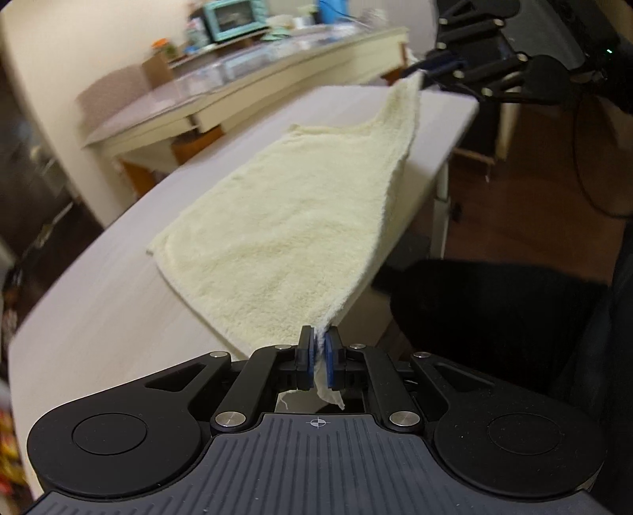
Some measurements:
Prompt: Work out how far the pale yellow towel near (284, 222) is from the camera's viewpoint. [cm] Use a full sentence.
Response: The camera sees the pale yellow towel near (284, 222) at a depth of 27.1 cm.

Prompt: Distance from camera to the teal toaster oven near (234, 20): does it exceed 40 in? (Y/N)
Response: Y

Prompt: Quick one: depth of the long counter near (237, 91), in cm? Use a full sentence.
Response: Looking through the camera, the long counter near (237, 91) is about 46.7 cm away.

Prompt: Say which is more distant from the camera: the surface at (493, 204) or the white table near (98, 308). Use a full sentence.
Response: Between the surface at (493, 204) and the white table near (98, 308), the more distant from the lens is the surface at (493, 204).

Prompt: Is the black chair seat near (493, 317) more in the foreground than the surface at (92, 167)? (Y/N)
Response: Y

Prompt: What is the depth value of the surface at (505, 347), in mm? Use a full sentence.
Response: Measured from the camera, the surface at (505, 347) is 297 mm away.

